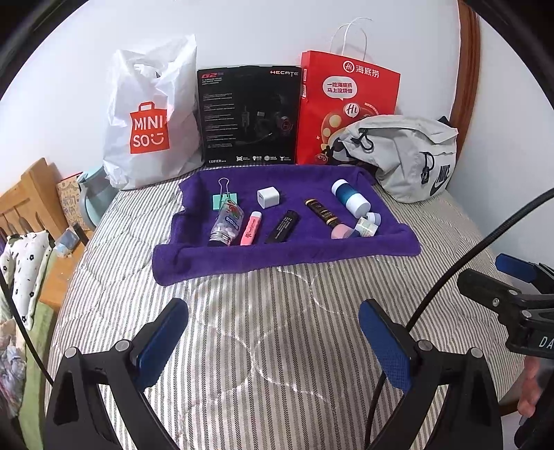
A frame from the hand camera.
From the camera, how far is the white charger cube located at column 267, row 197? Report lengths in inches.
13.4 in

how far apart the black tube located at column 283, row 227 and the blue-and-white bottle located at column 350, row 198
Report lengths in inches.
5.1 in

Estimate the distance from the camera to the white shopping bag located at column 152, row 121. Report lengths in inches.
11.9 in

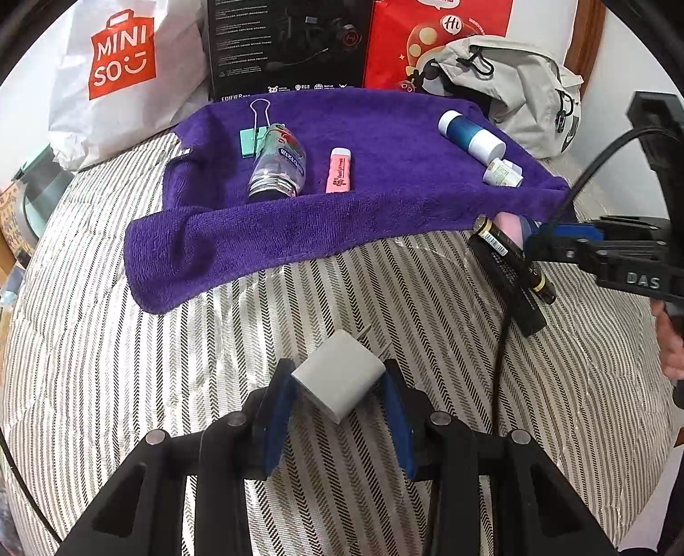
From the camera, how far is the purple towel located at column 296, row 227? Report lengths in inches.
5.8 in

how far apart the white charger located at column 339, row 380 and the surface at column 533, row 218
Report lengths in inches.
9.1 in

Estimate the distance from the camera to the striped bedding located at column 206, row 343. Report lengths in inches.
5.0 in

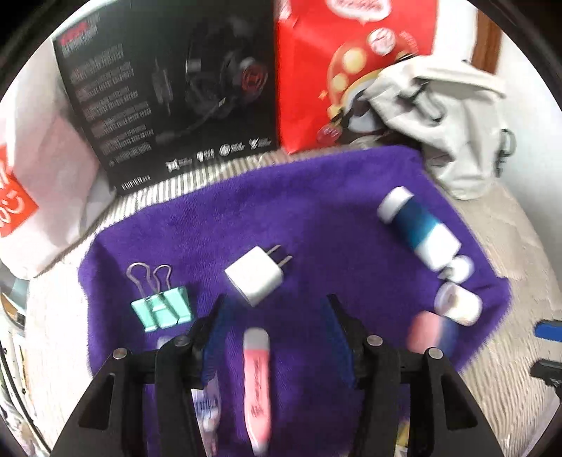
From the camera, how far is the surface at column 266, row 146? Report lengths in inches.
9.5 in

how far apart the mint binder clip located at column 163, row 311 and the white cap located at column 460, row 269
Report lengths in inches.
9.5 in

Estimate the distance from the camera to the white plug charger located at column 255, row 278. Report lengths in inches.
5.3 in

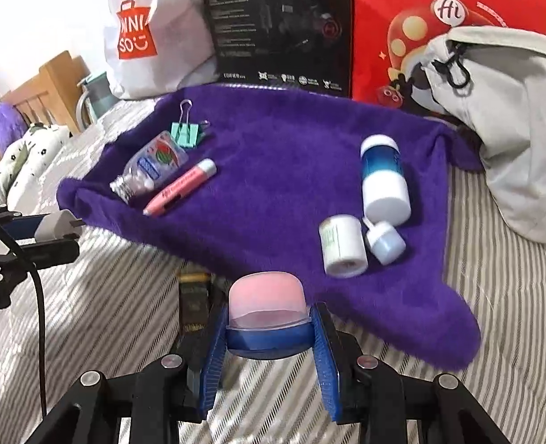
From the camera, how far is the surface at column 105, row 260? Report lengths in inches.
8.6 in

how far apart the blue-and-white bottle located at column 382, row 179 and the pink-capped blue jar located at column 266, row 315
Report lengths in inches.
5.3 in

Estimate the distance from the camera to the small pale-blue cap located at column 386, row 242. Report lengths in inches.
6.7 in

